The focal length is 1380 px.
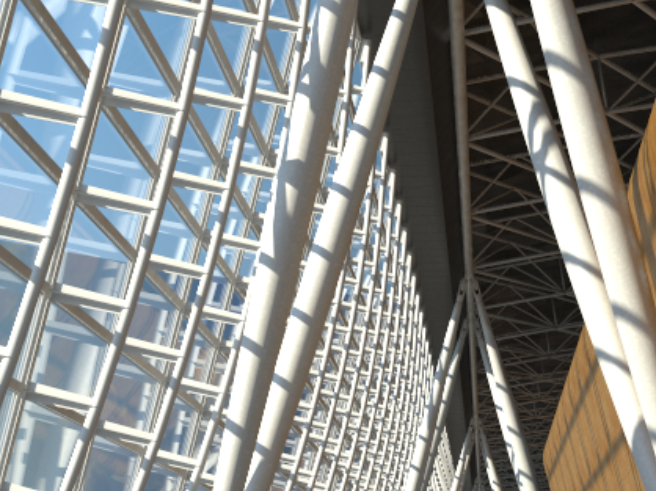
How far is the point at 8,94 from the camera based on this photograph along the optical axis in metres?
12.9

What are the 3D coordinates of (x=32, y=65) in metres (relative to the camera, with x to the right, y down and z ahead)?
(-2.84, -1.68, 13.97)

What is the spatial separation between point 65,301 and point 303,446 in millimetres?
13489

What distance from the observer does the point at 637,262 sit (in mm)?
18324

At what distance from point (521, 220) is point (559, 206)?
2909 cm

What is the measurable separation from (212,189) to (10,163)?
185 inches

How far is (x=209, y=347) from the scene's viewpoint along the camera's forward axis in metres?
22.9

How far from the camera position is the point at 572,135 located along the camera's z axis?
1856 centimetres

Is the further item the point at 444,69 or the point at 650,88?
the point at 650,88

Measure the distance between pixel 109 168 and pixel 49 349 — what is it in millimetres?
2295

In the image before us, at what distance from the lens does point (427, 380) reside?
60.8m

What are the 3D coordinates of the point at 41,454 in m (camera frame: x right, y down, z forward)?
(-3.34, 2.40, 16.03)

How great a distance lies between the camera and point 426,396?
60.7 meters

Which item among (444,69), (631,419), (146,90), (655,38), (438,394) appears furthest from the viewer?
(438,394)

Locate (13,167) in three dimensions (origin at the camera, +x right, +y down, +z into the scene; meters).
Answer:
(-3.06, -0.73, 13.92)

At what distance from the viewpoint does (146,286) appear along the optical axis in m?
18.9

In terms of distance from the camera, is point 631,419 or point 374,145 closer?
point 631,419

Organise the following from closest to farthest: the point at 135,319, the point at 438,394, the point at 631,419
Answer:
the point at 135,319 → the point at 631,419 → the point at 438,394

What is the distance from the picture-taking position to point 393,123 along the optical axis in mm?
35032

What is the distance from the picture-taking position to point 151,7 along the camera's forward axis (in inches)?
630

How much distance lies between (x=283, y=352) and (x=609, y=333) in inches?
197

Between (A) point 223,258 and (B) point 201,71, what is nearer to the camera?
(B) point 201,71

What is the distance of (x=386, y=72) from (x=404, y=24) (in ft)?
3.23
